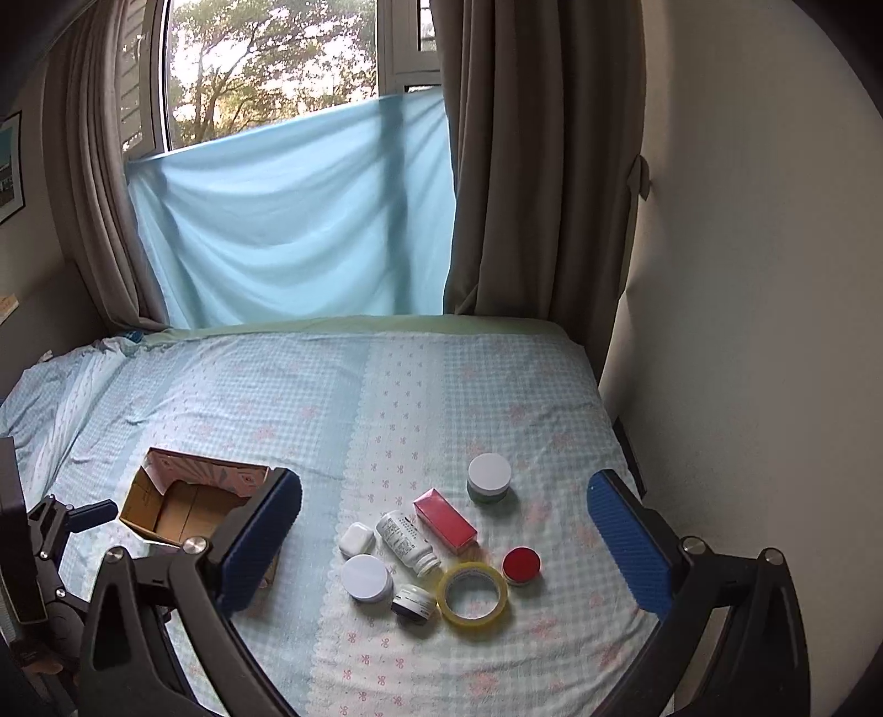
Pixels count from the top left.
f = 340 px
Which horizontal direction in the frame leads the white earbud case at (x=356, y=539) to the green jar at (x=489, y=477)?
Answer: right
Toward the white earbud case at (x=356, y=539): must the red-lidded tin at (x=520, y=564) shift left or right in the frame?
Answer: left
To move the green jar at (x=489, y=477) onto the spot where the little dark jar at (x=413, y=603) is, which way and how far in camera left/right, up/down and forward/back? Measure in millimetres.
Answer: left: 102 millimeters, down: 129 millimeters, back: 124 millimeters
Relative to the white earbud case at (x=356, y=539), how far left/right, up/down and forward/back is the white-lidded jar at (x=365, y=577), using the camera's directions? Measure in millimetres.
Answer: right: 22 millimeters, down: 28 millimeters, back: 56 millimeters
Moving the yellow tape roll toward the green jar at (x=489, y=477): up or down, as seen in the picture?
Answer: up
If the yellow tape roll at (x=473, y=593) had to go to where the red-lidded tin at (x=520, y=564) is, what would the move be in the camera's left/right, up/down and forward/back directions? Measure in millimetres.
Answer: right: 59 millimeters, up: 47 millimeters, back: 3 millimeters
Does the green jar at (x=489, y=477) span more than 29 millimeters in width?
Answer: yes
